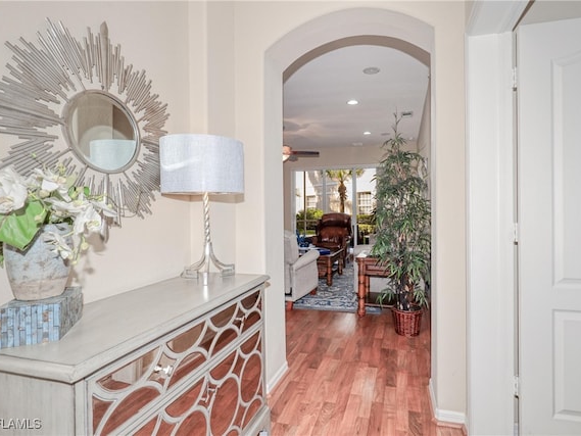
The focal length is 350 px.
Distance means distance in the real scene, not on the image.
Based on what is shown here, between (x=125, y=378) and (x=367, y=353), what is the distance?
2467 millimetres

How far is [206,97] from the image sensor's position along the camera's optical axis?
2084 mm

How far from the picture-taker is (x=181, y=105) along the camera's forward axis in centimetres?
203

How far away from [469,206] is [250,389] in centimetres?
144

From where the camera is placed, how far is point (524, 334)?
1.76 metres

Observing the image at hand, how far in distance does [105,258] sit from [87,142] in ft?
1.60

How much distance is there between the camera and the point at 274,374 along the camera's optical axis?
2.48m

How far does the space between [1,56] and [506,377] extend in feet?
8.27

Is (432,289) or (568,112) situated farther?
(432,289)

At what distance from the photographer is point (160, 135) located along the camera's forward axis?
1.87m

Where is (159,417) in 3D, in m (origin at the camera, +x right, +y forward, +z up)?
(-0.41, 1.12, -0.63)

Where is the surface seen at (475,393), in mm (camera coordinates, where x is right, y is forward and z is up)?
(961, 1814, -912)

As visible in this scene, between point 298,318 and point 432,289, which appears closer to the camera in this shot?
point 432,289

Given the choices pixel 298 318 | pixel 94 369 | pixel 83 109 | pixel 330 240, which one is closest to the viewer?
pixel 94 369

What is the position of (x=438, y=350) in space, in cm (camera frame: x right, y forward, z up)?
(86, 203, -77)

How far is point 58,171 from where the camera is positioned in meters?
1.09

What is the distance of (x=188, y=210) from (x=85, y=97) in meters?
0.83

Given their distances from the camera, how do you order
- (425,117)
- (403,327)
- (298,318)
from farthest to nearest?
(425,117) > (298,318) > (403,327)

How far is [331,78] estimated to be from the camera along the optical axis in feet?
13.4

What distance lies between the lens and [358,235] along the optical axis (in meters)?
9.23

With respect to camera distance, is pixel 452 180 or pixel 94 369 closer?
pixel 94 369

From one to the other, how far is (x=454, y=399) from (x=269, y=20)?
2.61 metres

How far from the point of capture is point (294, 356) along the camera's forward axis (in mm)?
3017
